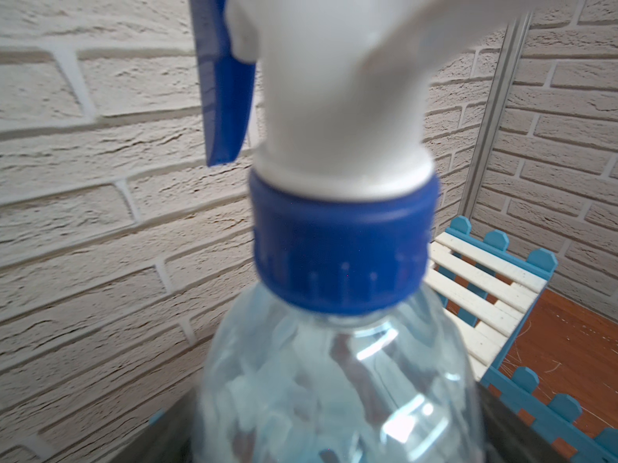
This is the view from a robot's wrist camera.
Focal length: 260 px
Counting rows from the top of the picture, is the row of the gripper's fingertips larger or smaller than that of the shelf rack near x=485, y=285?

larger

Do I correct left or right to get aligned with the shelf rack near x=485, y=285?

right

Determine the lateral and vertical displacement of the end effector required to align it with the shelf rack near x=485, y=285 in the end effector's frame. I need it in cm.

right by 12.0 and down by 3.8

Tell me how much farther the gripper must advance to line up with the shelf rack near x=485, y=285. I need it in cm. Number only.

11.4

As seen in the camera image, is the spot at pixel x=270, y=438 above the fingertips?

no

